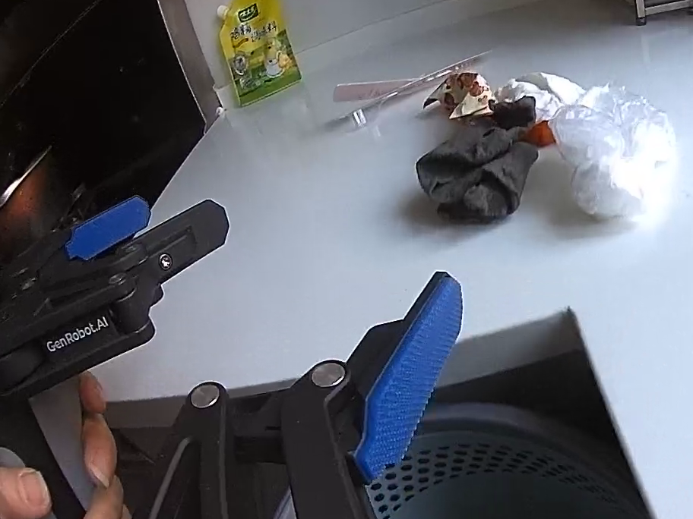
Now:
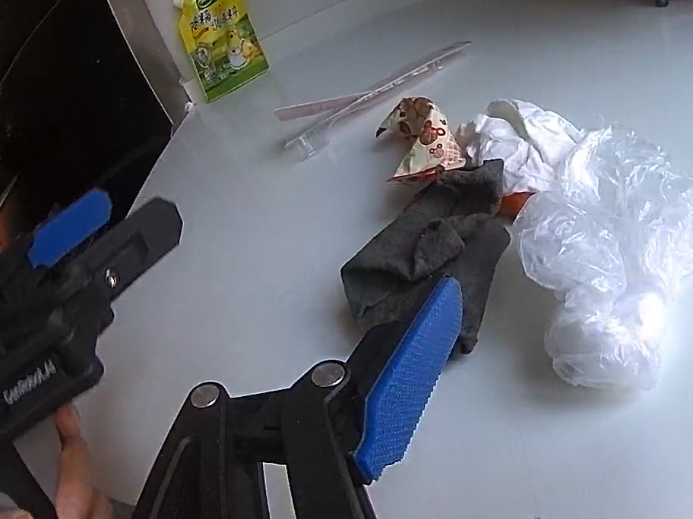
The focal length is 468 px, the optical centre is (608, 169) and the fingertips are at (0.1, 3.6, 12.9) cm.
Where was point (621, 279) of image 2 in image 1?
[622, 145]
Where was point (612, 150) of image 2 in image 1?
[609, 98]
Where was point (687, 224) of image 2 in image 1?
[663, 124]
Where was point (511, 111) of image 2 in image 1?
[536, 77]
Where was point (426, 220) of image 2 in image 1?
[480, 133]
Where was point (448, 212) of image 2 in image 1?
[497, 128]
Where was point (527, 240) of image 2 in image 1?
[552, 147]
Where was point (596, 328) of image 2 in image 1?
[606, 176]
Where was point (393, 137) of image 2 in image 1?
[437, 108]
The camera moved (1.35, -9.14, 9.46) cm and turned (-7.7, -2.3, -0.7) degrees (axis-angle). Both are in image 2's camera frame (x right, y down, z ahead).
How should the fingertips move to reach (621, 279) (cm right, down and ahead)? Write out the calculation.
Match in image 1: (622, 145)
Lens distortion: small
Corrected for the turn = (622, 145) rotated by (7.7, 2.3, 0.7) degrees = (642, 81)
Disparity in y = 81 - 279 = -198 px
Pixels from centre = 81 - 169 = -88 px
Depth = (focal length × move down - pixels from centre × move ahead) / disparity = (468 × (-9.14) - (-88) × 9.46) / (-198) = (-4277.52 - (-832.48)) / (-198) = -3445.04 / (-198) = 17.4 cm
Right of the camera = (x - centre x) × depth / focal length = (621 - 608) × 17.4 / 468 = 0.5 cm
Down from the camera = (y - centre y) × depth / focal length = (279 - 169) × 17.4 / 468 = 4.1 cm
Offset = (right, down, depth) - fingertips = (0.5, 4.1, 17.4) - (0.1, 3.6, 12.9) = (0.4, 0.5, 4.5) cm
Between the fingers? no
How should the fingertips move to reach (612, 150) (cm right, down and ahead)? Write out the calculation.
Match in image 1: (609, 98)
Lens distortion: small
Corrected for the turn = (609, 98) rotated by (7.7, 2.3, 0.7) degrees = (629, 32)
Disparity in y = 32 - 150 = -118 px
Pixels from centre = 32 - 169 = -137 px
Depth = (focal length × move down - pixels from centre × move ahead) / disparity = (468 × (-9.14) - (-137) × 9.46) / (-118) = (-4277.52 - (-1296.02)) / (-118) = -2981.5 / (-118) = 25.3 cm
Right of the camera = (x - centre x) × depth / focal length = (612 - 608) × 25.3 / 468 = 0.2 cm
Down from the camera = (y - centre y) × depth / focal length = (150 - 169) × 25.3 / 468 = -1.0 cm
Offset = (right, down, depth) - fingertips = (0.2, -1.0, 25.3) - (0.1, 3.6, 12.9) = (0.1, -4.6, 12.4) cm
Between the fingers? no
